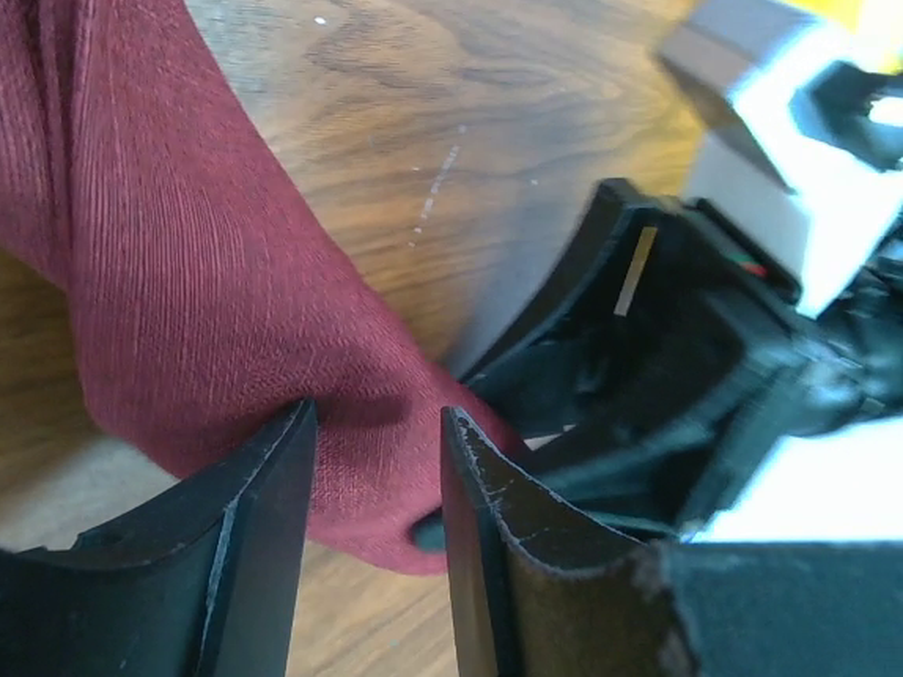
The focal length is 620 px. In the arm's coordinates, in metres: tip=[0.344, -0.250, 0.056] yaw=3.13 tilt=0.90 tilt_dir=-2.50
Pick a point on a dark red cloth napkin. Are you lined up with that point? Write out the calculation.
Dark red cloth napkin: at (70, 114)
Spot straight below the gripper: (350, 405)
Gap right in the image: about -0.049 m
Gap up in the image: about 0.069 m
Image right, in the arm's axes = (cos(yaw), sin(yaw)) = (cos(3.13), sin(3.13)) = (-1.000, 0.012)
Image up, in the arm's axes = (-sin(yaw), cos(yaw)) = (-0.012, -1.000)
Move = gap right * image right + gap up * image up = -0.049 * (-1.000, 0.012) + 0.069 * (-0.012, -1.000) = (0.048, -0.070) m
New position = tip + move = (0.344, -0.250) + (0.048, -0.070) = (0.392, -0.320) m
Length of the move = sqrt(0.048^2 + (-0.070)^2) = 0.085 m
Lined up (within 0.02 m)? 0.085 >= 0.02, so no
